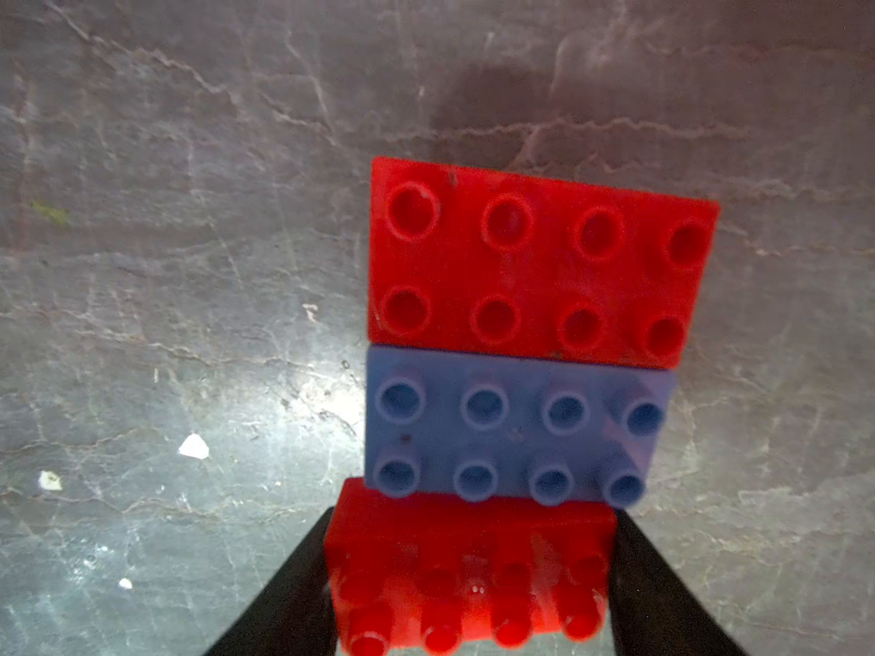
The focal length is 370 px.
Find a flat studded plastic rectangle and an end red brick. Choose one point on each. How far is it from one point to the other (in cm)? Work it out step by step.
Flat studded plastic rectangle: at (524, 341), depth ≈ 7.1 cm
End red brick: at (467, 540), depth ≈ 7.9 cm
Difference across the image ≈ 4.2 cm
Depth difference = 7.9 - 7.1 = 0.8 cm
Distance = sqrt(difference across the image^2 + depth difference^2) = sqrt(4.2^2 + 0.8^2) = 4.3 cm
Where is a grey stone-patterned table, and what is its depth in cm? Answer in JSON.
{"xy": [128, 228], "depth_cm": 9.8}
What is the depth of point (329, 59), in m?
0.09
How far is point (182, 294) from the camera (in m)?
0.10
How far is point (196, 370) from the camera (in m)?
0.11
